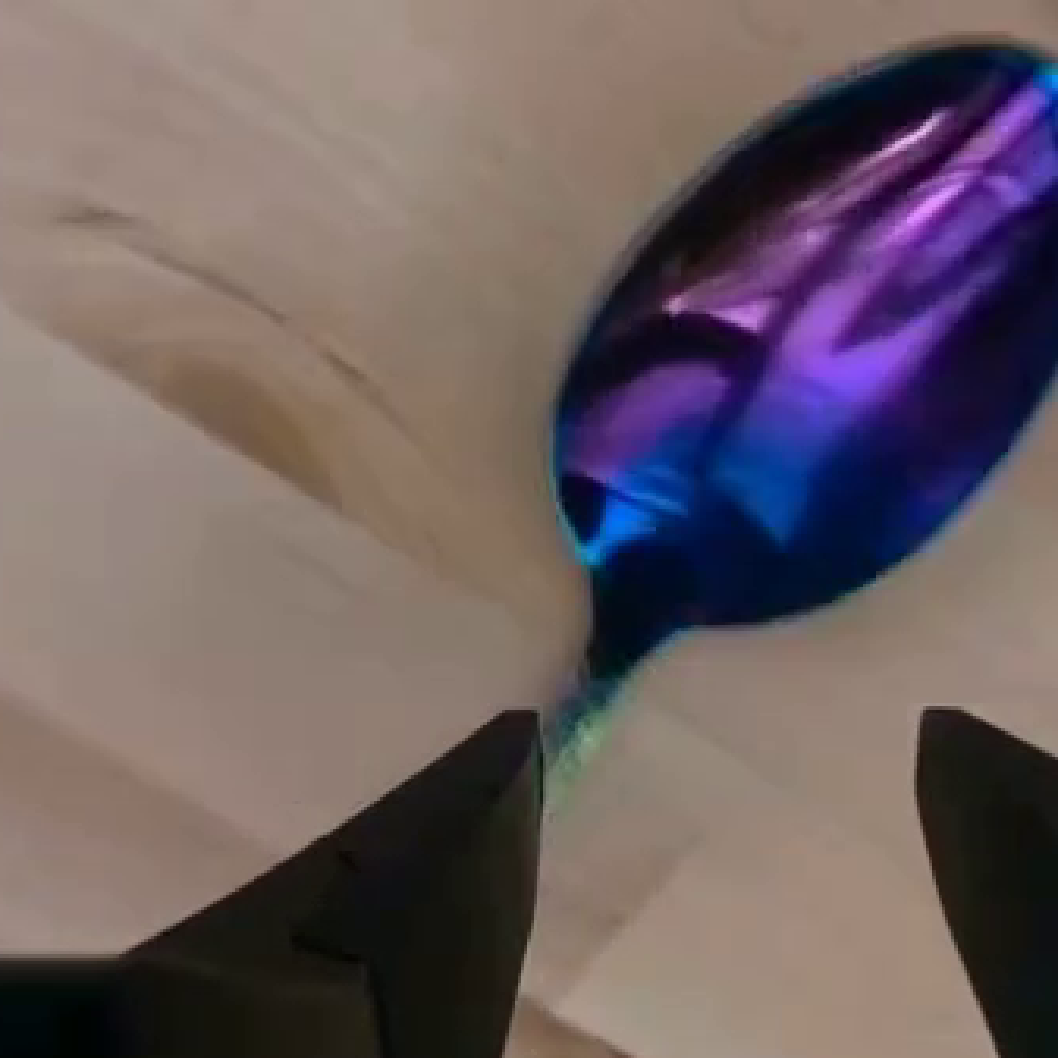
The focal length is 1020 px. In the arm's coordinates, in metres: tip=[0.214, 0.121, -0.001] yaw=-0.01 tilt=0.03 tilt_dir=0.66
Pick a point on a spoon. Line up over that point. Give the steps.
Spoon: at (846, 315)
Spot straight below the gripper: (740, 705)
Offset right in the image ≈ 0.008 m
Offset up in the image ≈ 0.044 m
Image right, in the arm's axes = (cos(yaw), sin(yaw)) = (cos(-0.01), sin(-0.01)) = (1.000, -0.010)
Image up, in the arm's axes = (-sin(yaw), cos(yaw)) = (0.010, 1.000)
Move = offset right * image right + offset up * image up = 0.008 * (1.000, -0.010) + 0.044 * (0.010, 1.000) = (0.008, 0.044) m
Goal = tip + move = (0.214, 0.121) + (0.008, 0.044) = (0.222, 0.165) m
Distance to move = sqrt(0.008^2 + 0.044^2) = 0.045 m
Lined up to begin with (within 0.02 m)? 0.045 >= 0.02, so no
